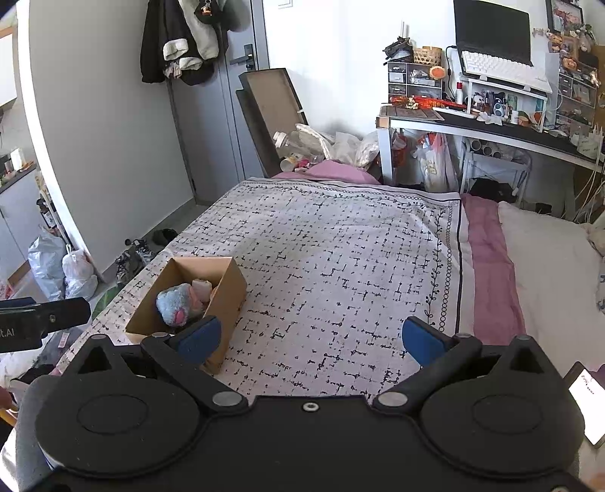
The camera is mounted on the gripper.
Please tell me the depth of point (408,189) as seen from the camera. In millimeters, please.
It's about 829 millimeters away.
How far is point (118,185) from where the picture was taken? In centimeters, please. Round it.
Close to 134 centimeters.
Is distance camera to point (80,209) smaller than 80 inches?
Yes
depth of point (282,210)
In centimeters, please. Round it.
Depth: 81 centimeters.
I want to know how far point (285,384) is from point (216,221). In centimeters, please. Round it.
About 57 centimeters.
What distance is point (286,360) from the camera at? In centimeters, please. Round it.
I'd estimate 42 centimeters.
